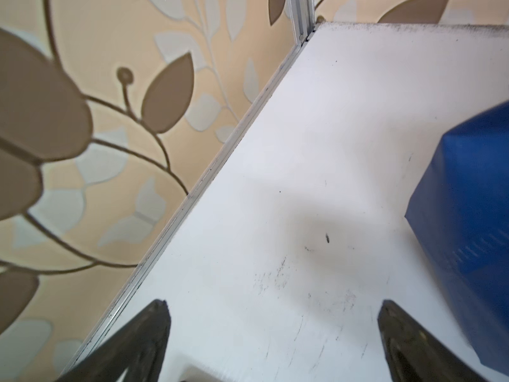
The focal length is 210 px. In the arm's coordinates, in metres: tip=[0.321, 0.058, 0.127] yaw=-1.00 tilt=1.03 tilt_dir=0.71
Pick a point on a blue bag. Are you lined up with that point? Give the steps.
Blue bag: at (503, 215)
Where the gripper would land if lowered vertically: (303, 320)
Error right in the image ≈ 0.107 m
Error up in the image ≈ 0.035 m
Image right, in the arm's axes = (cos(yaw), sin(yaw)) = (cos(-1.00), sin(-1.00)) = (0.540, -0.841)
Image up, in the arm's axes = (-sin(yaw), cos(yaw)) = (0.841, 0.540)
Move = error right · image right + error up · image up = 0.107 · (0.540, -0.841) + 0.035 · (0.841, 0.540) = (0.087, -0.071) m
Target = tip + move = (0.321, 0.058) + (0.087, -0.071) = (0.408, -0.013) m
Length of the move = √(0.087² + (-0.071)²) = 0.112 m
Lined up (within 0.02 m)? 0.112 ≥ 0.02, so no
